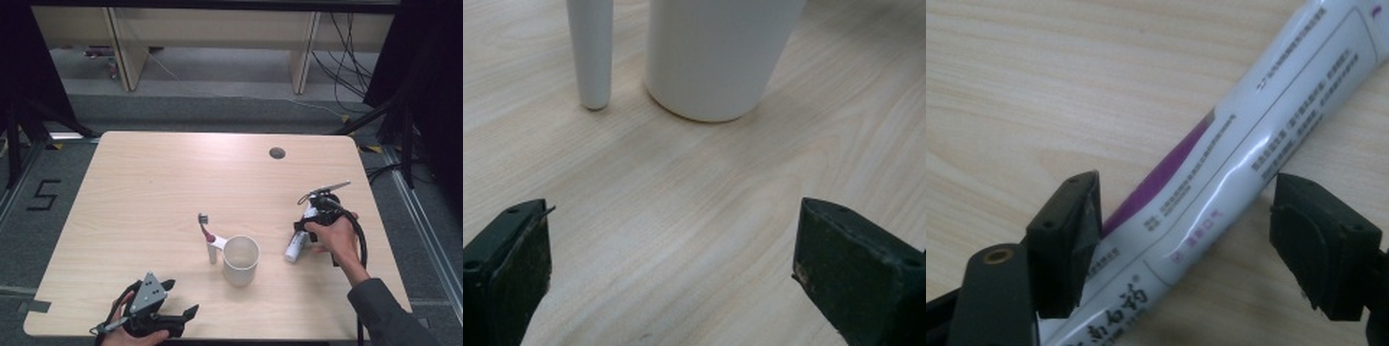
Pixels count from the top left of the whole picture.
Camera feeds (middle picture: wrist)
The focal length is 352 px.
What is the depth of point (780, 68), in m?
0.245
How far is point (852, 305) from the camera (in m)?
0.074
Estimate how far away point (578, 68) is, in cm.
17.0
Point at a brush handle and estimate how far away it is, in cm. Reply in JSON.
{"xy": [591, 48], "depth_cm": 15.9}
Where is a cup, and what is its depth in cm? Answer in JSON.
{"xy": [721, 57], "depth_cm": 16.1}
